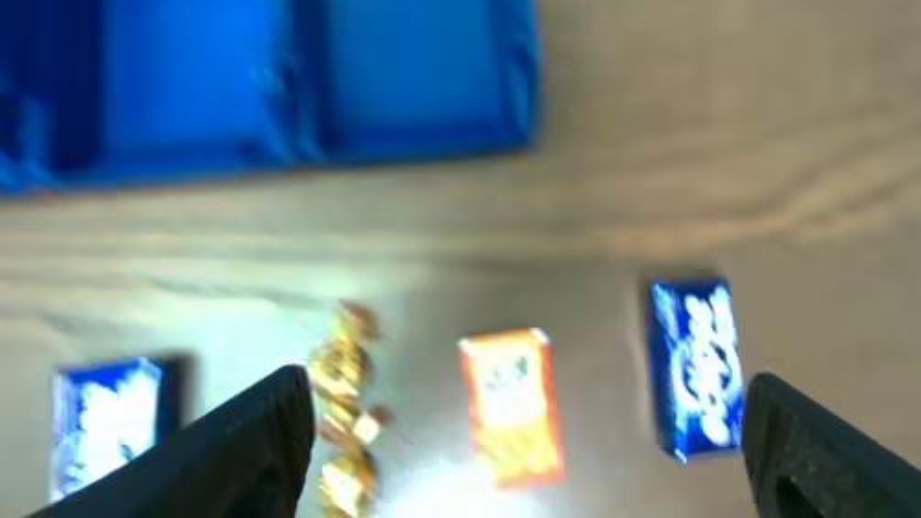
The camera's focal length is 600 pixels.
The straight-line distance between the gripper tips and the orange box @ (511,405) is 18.8 cm.
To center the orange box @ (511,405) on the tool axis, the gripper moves 1.0 cm to the left and 13.6 cm down.
